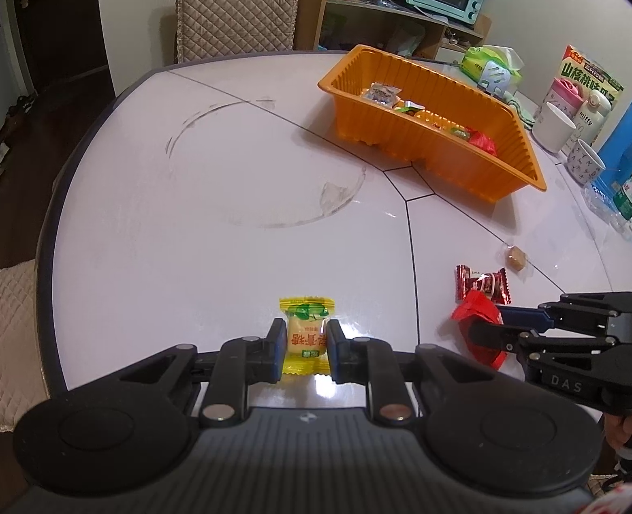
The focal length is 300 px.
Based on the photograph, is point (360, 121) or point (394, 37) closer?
point (360, 121)

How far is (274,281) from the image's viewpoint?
0.223 metres

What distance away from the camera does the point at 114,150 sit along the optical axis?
27.3 cm

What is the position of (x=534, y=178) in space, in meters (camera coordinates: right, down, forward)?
(0.250, -0.087, 0.268)

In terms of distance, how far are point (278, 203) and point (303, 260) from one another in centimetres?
6.1

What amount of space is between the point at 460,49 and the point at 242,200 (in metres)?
1.422

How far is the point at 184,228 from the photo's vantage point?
0.770ft

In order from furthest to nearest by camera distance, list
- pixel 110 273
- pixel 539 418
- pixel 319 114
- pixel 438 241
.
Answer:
pixel 319 114, pixel 438 241, pixel 110 273, pixel 539 418

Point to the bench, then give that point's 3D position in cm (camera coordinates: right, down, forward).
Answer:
(194, 247), at (-9.7, -0.7, 22.7)

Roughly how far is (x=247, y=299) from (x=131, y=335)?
0.299 feet

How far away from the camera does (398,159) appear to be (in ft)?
1.080

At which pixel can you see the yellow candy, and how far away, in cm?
[306, 335], 15.0 cm

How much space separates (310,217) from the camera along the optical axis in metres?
0.261

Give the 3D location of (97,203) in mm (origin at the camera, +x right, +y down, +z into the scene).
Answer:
(-211, -51, 232)

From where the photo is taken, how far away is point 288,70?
0.419 metres

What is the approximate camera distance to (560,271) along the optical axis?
0.939ft

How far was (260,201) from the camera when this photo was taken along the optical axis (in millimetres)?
262

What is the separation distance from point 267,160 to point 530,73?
1385mm

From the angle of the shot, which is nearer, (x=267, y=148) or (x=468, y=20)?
(x=267, y=148)
